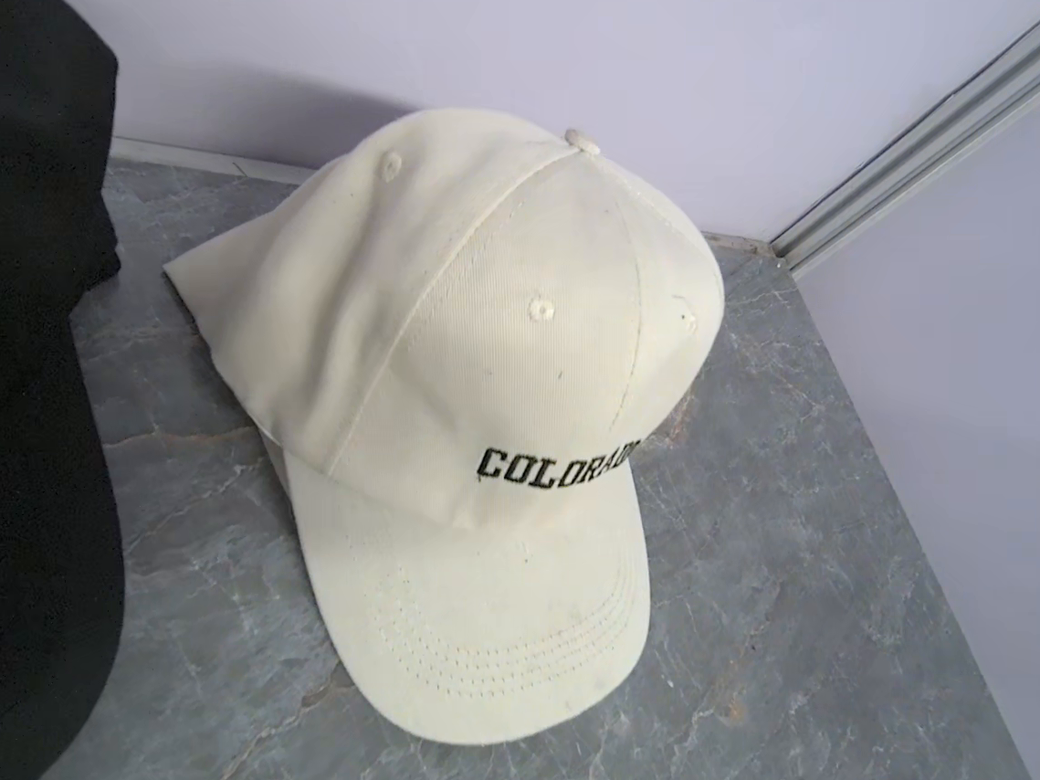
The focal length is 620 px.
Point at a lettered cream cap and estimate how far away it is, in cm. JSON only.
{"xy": [459, 321], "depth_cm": 19.4}
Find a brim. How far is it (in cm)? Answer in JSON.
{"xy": [484, 626], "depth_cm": 25.1}
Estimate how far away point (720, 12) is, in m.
0.36
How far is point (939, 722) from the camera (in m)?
0.44
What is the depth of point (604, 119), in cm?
39.0
